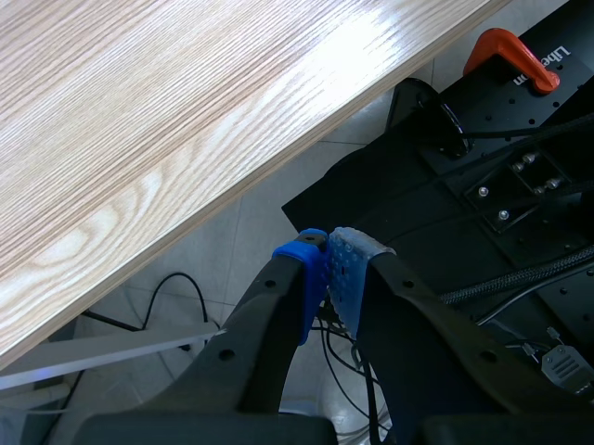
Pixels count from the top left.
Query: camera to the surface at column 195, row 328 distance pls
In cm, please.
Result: Roughly 78.7 cm.
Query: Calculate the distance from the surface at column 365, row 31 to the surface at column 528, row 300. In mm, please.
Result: Roughly 299 mm.
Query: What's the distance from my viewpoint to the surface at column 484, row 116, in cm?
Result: Roughly 39.2 cm.
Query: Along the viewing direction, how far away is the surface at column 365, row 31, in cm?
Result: Roughly 18.7 cm.
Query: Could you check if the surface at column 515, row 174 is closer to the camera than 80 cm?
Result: Yep.
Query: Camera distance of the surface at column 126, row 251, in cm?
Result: Roughly 19.0 cm.
